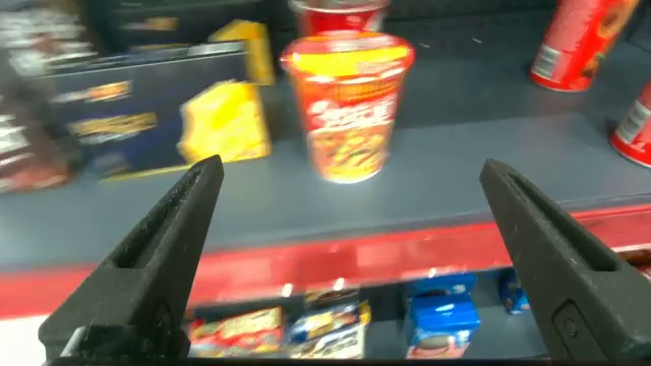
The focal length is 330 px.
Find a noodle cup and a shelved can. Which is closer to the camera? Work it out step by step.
Noodle cup: at (347, 69), depth ≈ 22.9 cm
Shelved can: at (588, 21), depth ≈ 34.3 cm
Comparison: 22.9 < 34.3
Closer to the camera: noodle cup
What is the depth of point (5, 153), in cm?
28.1
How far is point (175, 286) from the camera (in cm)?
8.5
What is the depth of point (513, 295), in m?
0.610
